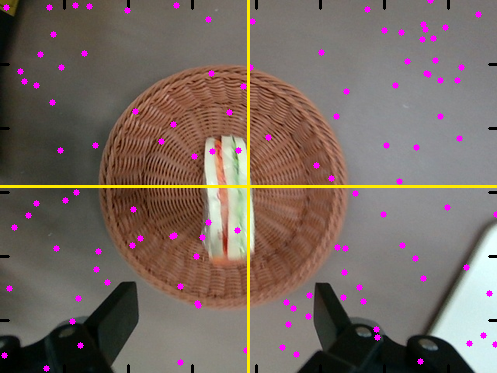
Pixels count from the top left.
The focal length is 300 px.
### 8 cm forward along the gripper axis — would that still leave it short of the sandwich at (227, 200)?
yes

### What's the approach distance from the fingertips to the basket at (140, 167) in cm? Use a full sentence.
Ignoring sideways offset, the basket at (140, 167) is ahead of the fingertips along the gripper's axis by 24.0 cm.

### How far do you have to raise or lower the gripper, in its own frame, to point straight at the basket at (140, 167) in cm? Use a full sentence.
To line the gripper up with the basket at (140, 167) in its own frame, it must move 4.4 cm up.

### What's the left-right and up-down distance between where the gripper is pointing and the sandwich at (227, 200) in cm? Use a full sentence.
In its own frame, the gripper should go toward the sandwich at (227, 200) by 1.2 cm to the left and 1.3 cm up.

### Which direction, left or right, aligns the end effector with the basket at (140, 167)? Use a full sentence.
To center on the basket at (140, 167), the arm must translate left.

